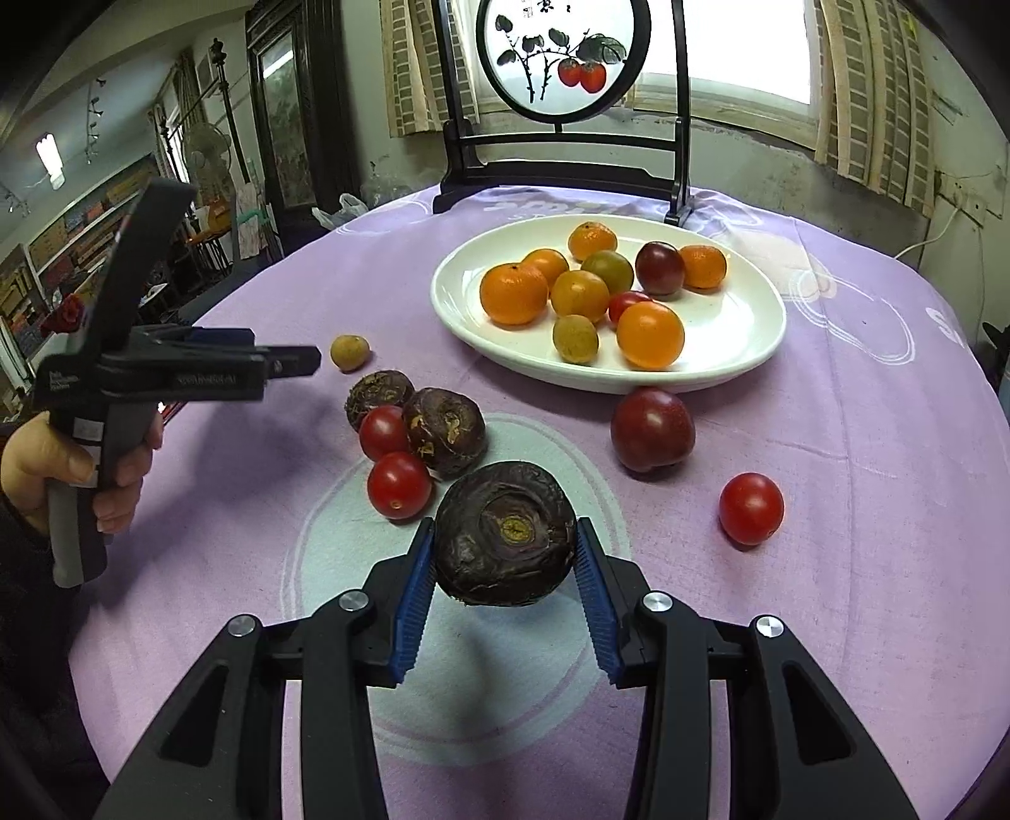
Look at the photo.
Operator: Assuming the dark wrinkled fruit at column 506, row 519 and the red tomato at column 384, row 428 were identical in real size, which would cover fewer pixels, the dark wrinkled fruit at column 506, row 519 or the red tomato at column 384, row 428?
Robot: The red tomato.
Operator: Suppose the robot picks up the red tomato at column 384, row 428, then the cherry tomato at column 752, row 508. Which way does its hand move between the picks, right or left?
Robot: Right.
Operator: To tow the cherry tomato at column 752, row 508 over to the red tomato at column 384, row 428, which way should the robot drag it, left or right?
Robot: Left.
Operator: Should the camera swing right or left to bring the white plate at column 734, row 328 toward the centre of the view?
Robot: Right.
